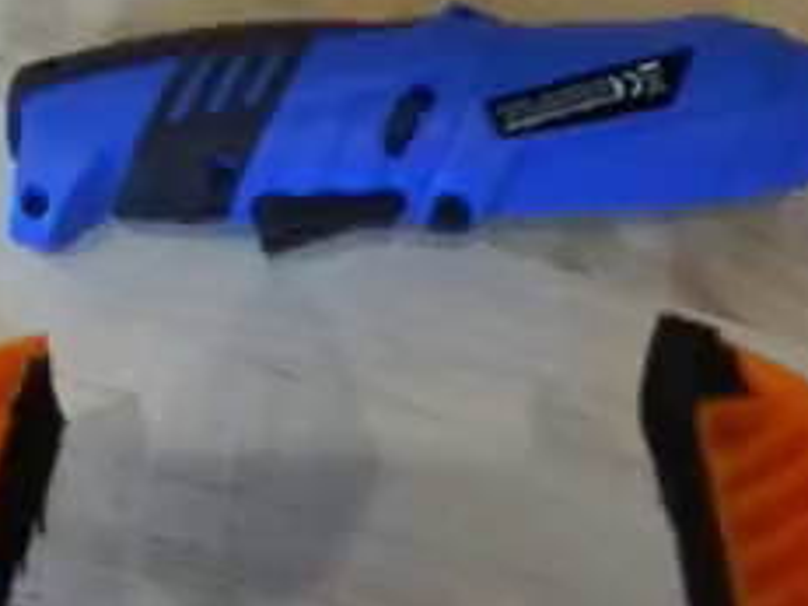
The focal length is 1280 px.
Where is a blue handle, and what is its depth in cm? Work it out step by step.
Pixel: (306, 134)
Opposite edges: (429, 20), (446, 230)
Size in pixels = √((446 − 429)² + (230 − 20)²) = 211 px
True size ≈ 4.9 cm
Depth = focal length × true size ÷ size in pixels = 1280 × 4.9 ÷ 211 = 29.7 cm
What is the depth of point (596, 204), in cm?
30.6
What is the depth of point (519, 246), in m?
0.34
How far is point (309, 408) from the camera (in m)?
0.32
